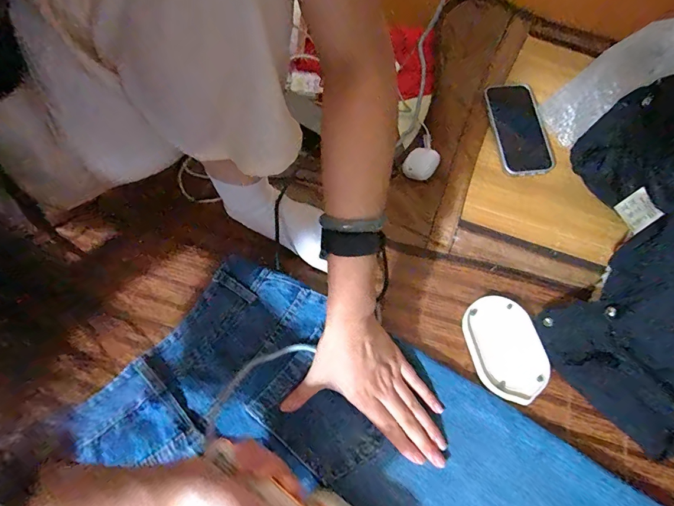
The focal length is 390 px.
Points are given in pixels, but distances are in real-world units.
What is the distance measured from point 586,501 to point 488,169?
0.413 metres

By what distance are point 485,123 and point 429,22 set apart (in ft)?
0.666

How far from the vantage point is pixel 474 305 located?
49.2cm

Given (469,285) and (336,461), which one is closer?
(336,461)

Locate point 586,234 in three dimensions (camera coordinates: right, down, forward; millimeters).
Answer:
(333, -24, 495)

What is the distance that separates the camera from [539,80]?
582mm

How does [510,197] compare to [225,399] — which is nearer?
[225,399]

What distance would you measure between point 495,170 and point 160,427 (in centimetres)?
53.2

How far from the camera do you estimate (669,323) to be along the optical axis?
0.368 meters

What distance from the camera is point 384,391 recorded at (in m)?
0.412

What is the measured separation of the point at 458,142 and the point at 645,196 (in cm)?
24.8

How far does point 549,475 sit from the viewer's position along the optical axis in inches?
15.14

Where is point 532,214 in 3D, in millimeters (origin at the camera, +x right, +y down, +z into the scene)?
(270, -52, 516)

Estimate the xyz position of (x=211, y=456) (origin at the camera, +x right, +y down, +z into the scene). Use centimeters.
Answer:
(-10.7, 17.6, 33.8)

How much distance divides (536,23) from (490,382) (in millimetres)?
556

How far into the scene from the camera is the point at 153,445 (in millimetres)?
407

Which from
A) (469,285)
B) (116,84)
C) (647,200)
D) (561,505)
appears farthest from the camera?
(469,285)

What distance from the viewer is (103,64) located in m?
0.259

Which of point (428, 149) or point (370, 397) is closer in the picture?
point (370, 397)

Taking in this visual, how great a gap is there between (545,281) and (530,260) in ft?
0.110

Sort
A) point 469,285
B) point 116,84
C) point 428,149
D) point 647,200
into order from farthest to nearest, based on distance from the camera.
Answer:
point 428,149 → point 469,285 → point 647,200 → point 116,84

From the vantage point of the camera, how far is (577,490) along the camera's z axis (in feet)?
1.229

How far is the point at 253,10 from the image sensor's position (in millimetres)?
231
